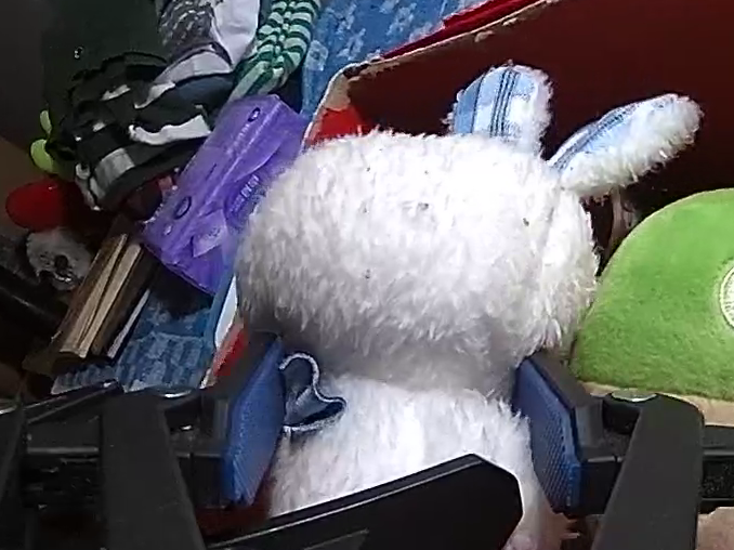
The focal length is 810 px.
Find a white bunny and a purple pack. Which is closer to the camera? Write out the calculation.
White bunny: at (418, 266), depth ≈ 14.6 cm
Purple pack: at (256, 139), depth ≈ 60.1 cm
Compare the depths: 14.6 < 60.1
Answer: white bunny
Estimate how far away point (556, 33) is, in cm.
22.6
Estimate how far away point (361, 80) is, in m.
0.279
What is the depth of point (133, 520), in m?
0.066
